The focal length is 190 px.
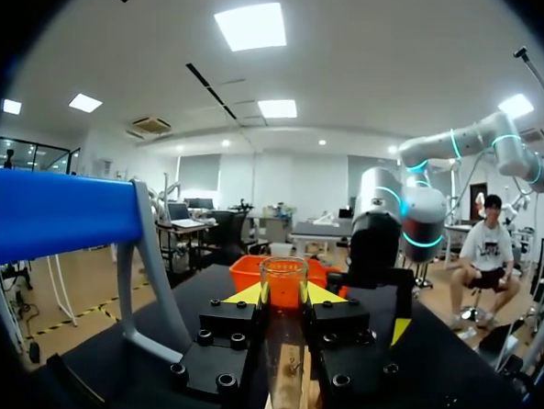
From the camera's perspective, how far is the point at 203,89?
2358 millimetres

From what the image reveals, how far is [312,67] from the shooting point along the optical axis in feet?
6.10

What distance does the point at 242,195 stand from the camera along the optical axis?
5.24 m

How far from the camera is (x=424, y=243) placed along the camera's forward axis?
0.31m

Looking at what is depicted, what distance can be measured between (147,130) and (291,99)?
3219 mm

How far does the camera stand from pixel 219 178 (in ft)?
17.43

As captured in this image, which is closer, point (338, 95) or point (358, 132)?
point (338, 95)

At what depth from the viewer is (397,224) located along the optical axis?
261 mm

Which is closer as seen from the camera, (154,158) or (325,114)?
(325,114)

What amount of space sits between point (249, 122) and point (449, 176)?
5761mm

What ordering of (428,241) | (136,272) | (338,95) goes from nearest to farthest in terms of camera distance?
(428,241)
(136,272)
(338,95)

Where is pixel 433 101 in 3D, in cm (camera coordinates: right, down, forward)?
(232.0, -155.1, 180.9)

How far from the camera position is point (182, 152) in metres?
5.10

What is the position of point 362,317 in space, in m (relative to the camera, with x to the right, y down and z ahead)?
(0.040, 0.051, 0.070)

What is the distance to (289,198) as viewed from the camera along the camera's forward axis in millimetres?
5127

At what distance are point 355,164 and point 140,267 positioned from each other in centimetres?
543.2

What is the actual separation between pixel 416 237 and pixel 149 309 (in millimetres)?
606
